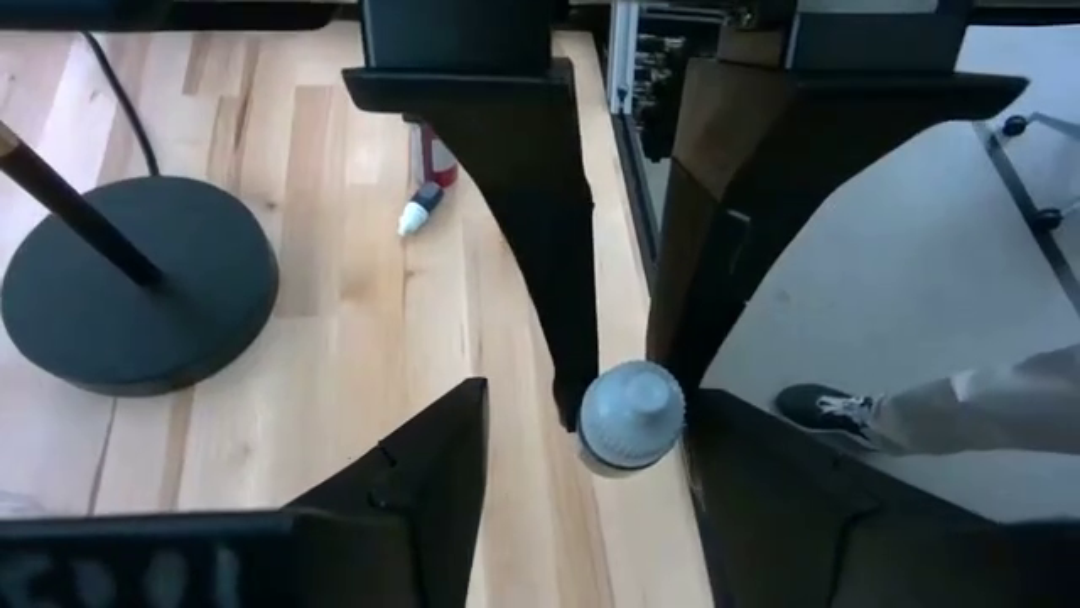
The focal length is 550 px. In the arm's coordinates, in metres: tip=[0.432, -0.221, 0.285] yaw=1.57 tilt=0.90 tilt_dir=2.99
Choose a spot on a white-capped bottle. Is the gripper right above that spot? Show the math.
White-capped bottle: at (631, 414)
Going straight down, the gripper lands at: (595, 404)
Gap right in the image ≈ -0.001 m
Gap up in the image ≈ -0.011 m
Image right, in the arm's axes = (cos(yaw), sin(yaw)) = (cos(1.57), sin(1.57)) = (0.001, 1.000)
Image up, in the arm's axes = (-sin(yaw), cos(yaw)) = (-1.000, 0.001)
Move = gap right · image right + gap up · image up = -0.001 · (0.001, 1.000) + (-0.011) · (-1.000, 0.001) = (0.011, -0.001) m
Target = tip + move = (0.432, -0.221) + (0.011, -0.001) = (0.443, -0.222) m
Distance to move = √(0.011² + (-0.001)²) = 0.011 m
Lined up (within 0.02 m)? 0.011 < 0.02, so yes
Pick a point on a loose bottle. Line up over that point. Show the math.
Loose bottle: at (426, 186)
Going straight down, the gripper lands at: (595, 404)
Gap right in the image ≈ -0.061 m
Gap up in the image ≈ 0.254 m
Image right, in the arm's axes = (cos(yaw), sin(yaw)) = (cos(1.57), sin(1.57)) = (0.001, 1.000)
Image up, in the arm's axes = (-sin(yaw), cos(yaw)) = (-1.000, 0.001)
Move = gap right · image right + gap up · image up = -0.061 · (0.001, 1.000) + 0.254 · (-1.000, 0.001) = (-0.254, -0.061) m
Target = tip + move = (0.432, -0.221) + (-0.254, -0.061) = (0.178, -0.282) m
Distance to move = √((-0.254)² + (-0.061)²) = 0.261 m
Already lined up (within 0.02 m)? 0.261 ≥ 0.02, so no
